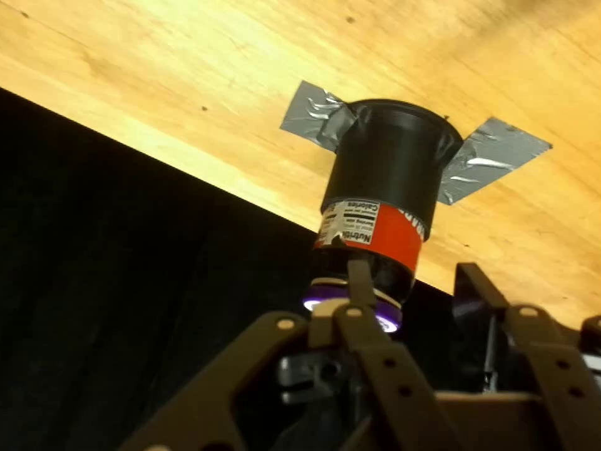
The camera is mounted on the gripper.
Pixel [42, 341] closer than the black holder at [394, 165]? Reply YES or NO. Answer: NO.
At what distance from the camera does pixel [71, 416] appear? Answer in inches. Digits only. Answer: 25.0
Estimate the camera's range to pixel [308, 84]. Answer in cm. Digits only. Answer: 30.8
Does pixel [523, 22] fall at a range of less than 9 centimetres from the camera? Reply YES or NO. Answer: NO.
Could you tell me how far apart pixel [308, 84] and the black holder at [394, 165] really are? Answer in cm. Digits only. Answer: 7.9
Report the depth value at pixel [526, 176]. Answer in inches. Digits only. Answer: 13.1
